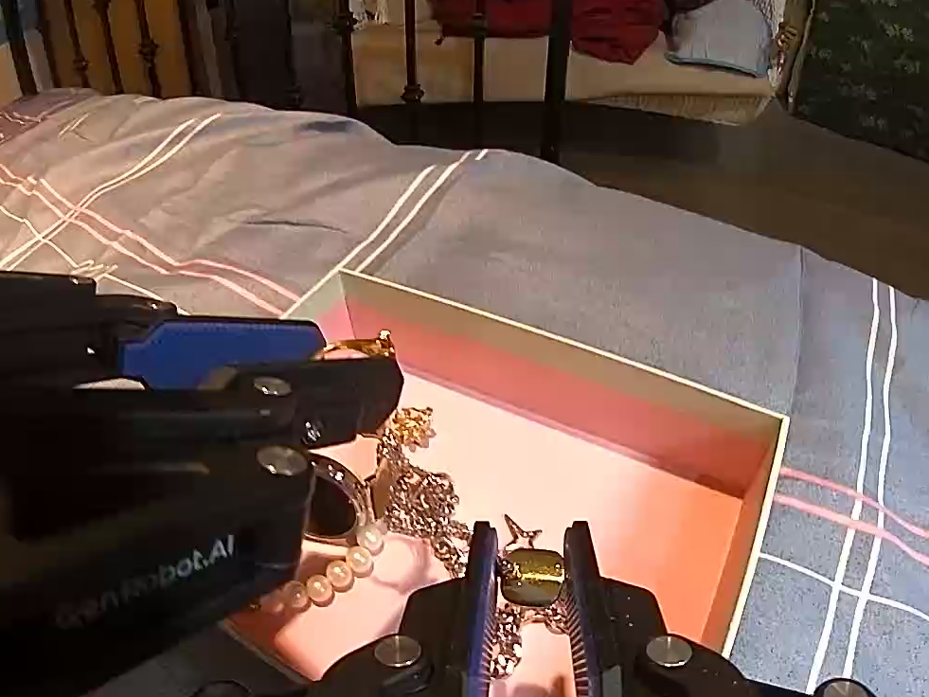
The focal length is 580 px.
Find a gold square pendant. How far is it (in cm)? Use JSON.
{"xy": [533, 571], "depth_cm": 12.1}
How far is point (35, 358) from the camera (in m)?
0.09
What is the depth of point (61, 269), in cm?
33.9
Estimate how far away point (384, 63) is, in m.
1.22
